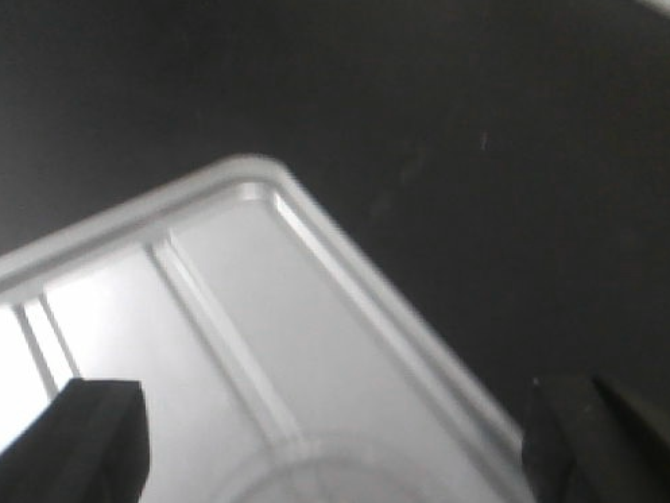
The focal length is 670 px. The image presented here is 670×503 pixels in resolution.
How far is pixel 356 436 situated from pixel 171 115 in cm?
18.1

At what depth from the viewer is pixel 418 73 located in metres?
0.34

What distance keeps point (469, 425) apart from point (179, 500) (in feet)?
0.30

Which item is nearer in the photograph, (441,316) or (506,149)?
(441,316)

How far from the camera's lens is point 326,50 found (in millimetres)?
349

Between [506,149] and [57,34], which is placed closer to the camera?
[506,149]

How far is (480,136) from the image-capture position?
304 millimetres

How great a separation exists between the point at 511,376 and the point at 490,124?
0.14 meters

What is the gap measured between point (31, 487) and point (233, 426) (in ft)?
0.45

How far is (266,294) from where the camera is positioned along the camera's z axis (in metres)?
0.25

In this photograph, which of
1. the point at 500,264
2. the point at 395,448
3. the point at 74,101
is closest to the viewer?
the point at 395,448

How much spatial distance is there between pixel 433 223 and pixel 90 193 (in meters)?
0.14

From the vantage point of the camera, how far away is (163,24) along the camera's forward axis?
368 mm

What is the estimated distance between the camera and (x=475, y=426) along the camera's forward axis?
212 millimetres

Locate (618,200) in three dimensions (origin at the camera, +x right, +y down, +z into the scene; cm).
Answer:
(11.6, -2.1, 27.7)

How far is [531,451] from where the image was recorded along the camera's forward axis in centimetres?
10.9

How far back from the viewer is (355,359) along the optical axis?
23.4 cm

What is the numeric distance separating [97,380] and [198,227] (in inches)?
6.21

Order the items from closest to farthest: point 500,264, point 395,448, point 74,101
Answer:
1. point 395,448
2. point 500,264
3. point 74,101

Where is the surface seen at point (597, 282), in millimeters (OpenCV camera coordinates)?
(97, 12, 249)

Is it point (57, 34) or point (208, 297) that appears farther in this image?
point (57, 34)

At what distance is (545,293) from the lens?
0.25m

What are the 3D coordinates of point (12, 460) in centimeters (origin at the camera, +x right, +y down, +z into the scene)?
(-4.2, 2.7, 8.8)
